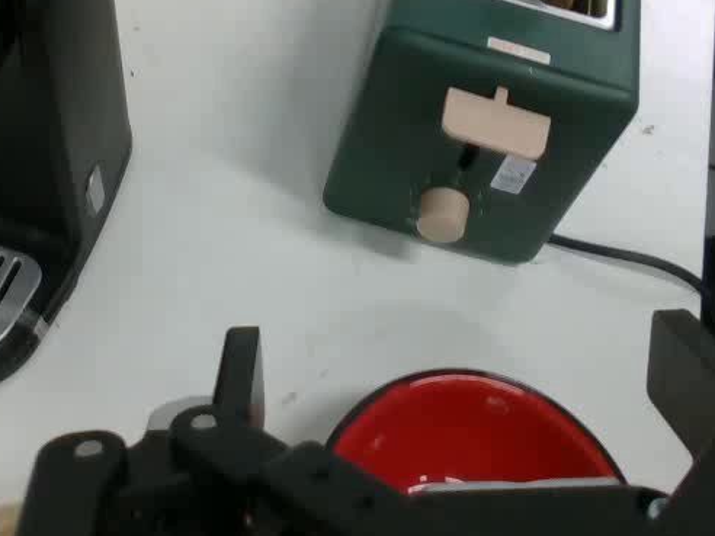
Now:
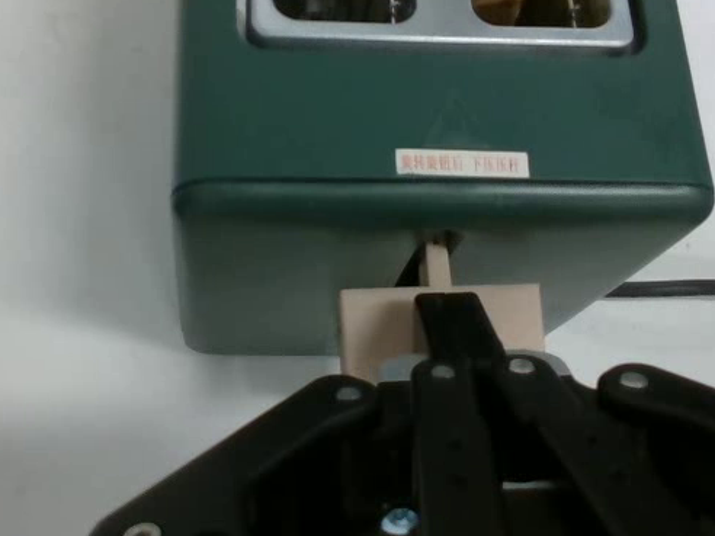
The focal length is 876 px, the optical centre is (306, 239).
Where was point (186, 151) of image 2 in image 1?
[391, 15]
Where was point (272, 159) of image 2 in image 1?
[430, 26]
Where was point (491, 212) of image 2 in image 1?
[528, 77]
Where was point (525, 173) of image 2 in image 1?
[547, 62]
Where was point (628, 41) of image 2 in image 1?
[611, 25]
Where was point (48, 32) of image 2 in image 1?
[276, 27]
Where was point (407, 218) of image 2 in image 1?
[487, 70]
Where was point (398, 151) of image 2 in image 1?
[490, 37]
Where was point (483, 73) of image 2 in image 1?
[537, 21]
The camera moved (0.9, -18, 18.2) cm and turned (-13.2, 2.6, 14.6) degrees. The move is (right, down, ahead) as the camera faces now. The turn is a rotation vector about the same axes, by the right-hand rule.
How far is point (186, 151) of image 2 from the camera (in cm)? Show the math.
Match in image 1: (391, 15)
Lens distortion: small
Corrected for the turn = (391, 15) rotated by (13.2, -2.6, -14.6) degrees = (266, -226)
Disparity in y = -226 - 151 = -377 px
Pixels from centre = -226 - 239 = -465 px
Depth = (focal length * move down - pixels from centre * move ahead) / disparity = (876 * (-18) - (-465) * 18.2) / (-377) = (-15768 - (-8463)) / (-377) = -7305 / (-377) = 19.4 cm
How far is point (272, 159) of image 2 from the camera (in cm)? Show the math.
Match in image 1: (430, 26)
Lens distortion: small
Corrected for the turn = (430, 26) rotated by (13.2, -2.6, -14.6) degrees = (310, -224)
Disparity in y = -224 - 159 = -383 px
Pixels from centre = -224 - 239 = -463 px
Depth = (focal length * move down - pixels from centre * move ahead) / disparity = (876 * (-18) - (-463) * 18.2) / (-383) = (-15768 - (-8426.6)) / (-383) = -7341.4 / (-383) = 19.2 cm
